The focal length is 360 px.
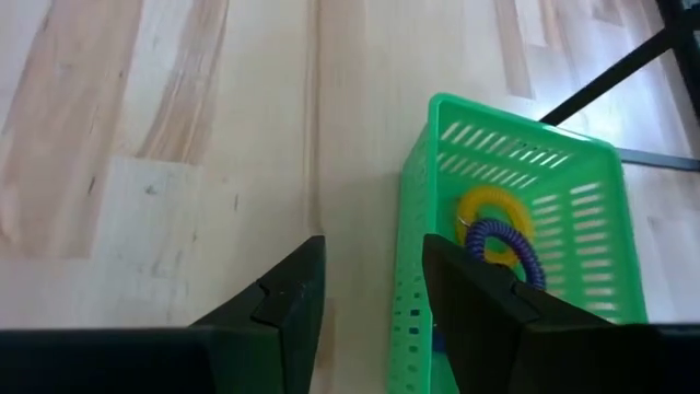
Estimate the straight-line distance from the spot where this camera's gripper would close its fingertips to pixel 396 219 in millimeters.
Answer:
95

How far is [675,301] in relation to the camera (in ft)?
0.803

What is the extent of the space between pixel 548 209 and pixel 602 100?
14.4cm

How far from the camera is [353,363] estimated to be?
17.2 centimetres

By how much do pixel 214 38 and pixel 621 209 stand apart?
9.32 inches

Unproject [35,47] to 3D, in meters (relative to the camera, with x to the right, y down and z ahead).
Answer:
(-0.154, -0.073, 0.173)

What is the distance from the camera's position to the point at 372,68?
23.0 cm

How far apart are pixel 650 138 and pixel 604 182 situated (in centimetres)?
16.0

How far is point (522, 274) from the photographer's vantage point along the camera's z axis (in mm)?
205

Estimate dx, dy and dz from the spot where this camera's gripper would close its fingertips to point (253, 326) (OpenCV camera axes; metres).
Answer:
(-0.026, 0.002, -0.052)

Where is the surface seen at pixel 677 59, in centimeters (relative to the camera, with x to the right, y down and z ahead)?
(31.4, -13.1, 33.6)

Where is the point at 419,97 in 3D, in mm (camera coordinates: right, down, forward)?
(47, -65, 234)

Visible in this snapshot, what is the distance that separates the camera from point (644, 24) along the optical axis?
0.343 meters

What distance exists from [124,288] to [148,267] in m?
0.012

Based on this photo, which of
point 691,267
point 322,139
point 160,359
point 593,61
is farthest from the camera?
point 593,61

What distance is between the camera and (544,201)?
0.218 m

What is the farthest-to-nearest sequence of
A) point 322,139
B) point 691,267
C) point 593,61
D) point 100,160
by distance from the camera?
point 593,61, point 691,267, point 322,139, point 100,160

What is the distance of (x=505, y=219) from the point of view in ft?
0.718

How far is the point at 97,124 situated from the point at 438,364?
0.680 ft

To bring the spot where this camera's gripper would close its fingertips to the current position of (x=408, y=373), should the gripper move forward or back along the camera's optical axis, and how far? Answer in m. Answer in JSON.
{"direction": "forward", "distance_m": 0.031}

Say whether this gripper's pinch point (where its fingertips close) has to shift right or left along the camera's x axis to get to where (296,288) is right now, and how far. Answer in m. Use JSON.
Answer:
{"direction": "left", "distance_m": 0.021}

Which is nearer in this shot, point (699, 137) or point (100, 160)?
point (100, 160)

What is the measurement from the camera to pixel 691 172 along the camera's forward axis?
295mm

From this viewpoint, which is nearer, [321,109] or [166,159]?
[166,159]

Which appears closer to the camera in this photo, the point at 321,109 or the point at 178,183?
the point at 178,183

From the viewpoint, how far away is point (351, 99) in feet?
0.715

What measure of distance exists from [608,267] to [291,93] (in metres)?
0.192
